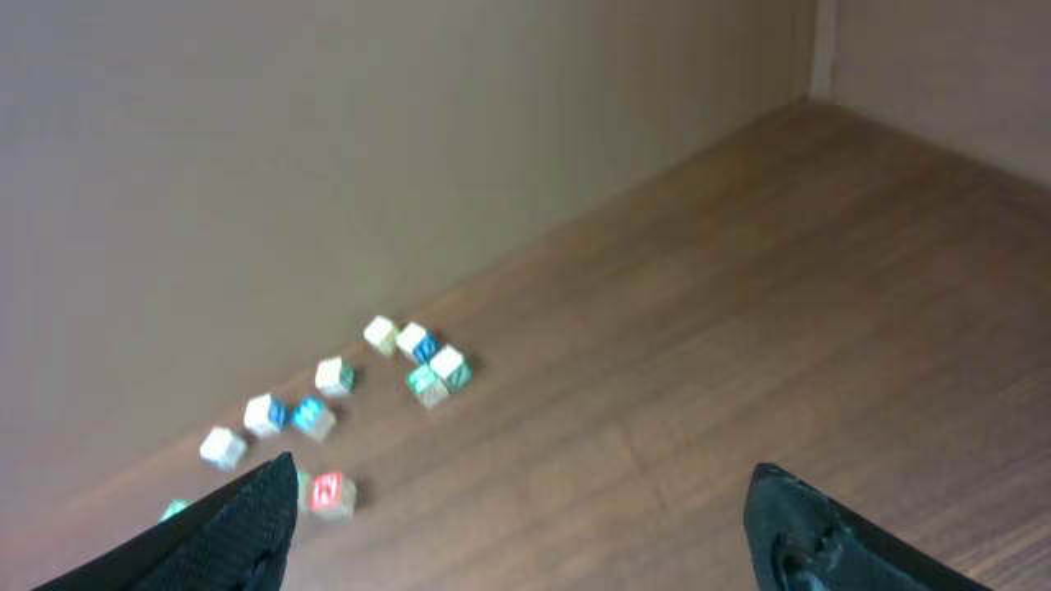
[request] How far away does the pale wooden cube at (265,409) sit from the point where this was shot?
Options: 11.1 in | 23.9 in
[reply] 23.9 in
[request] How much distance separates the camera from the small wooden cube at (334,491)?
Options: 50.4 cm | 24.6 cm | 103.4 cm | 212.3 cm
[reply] 50.4 cm
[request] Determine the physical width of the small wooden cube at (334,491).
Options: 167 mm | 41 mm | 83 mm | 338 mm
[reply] 41 mm
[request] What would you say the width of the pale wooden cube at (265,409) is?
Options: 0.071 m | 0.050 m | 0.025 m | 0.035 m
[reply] 0.050 m
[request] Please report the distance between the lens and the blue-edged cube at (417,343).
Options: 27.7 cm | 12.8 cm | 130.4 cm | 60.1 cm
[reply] 60.1 cm
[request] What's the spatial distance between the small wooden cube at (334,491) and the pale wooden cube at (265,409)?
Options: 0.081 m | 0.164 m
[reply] 0.164 m
